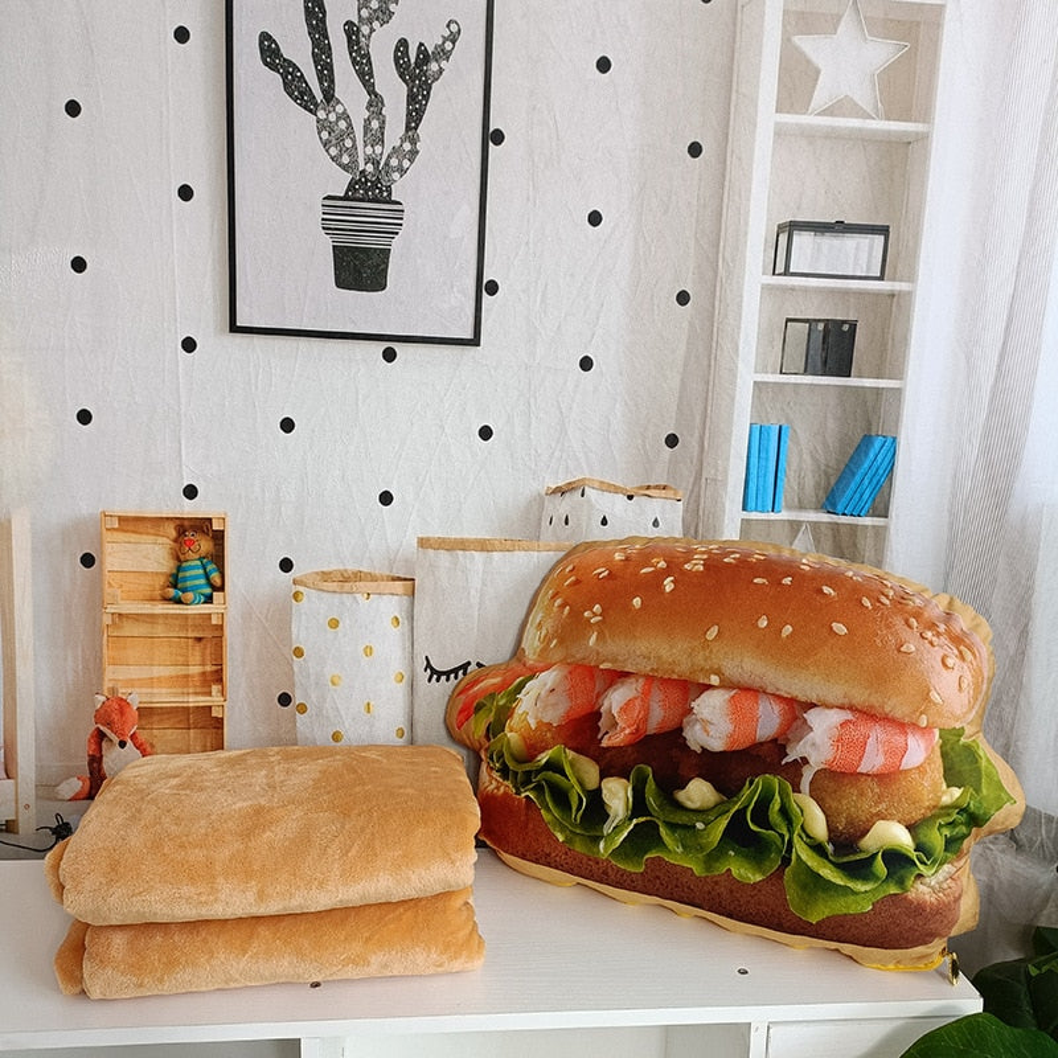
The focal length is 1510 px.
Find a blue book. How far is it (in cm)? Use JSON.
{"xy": [780, 467], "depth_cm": 357.0}
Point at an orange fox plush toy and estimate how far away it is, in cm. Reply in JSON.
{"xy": [107, 746], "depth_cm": 358.0}
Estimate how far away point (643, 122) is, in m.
3.710
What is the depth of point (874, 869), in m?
2.632
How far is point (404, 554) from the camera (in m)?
3.848
